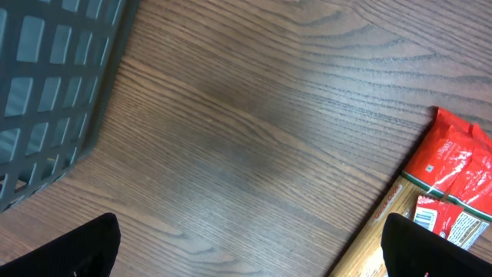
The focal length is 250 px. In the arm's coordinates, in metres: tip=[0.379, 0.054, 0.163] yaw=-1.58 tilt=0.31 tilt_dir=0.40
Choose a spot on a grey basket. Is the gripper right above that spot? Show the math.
Grey basket: at (64, 35)
Spot straight below the gripper: (266, 143)
Gap right in the image ≈ -0.134 m
Gap up in the image ≈ 0.089 m
Image right, in the arm's axes = (cos(yaw), sin(yaw)) = (cos(-1.58), sin(-1.58)) = (-0.009, -1.000)
Image up, in the arm's axes = (-sin(yaw), cos(yaw)) = (1.000, -0.009)
Move = gap right * image right + gap up * image up = -0.134 * (-0.009, -1.000) + 0.089 * (1.000, -0.009) = (0.090, 0.133) m
Goal = tip + move = (0.379, 0.054) + (0.090, 0.133) = (0.469, 0.187) m
Distance to move = sqrt(0.090^2 + 0.133^2) = 0.161 m
Lined up (within 0.02 m)? 0.161 >= 0.02, so no
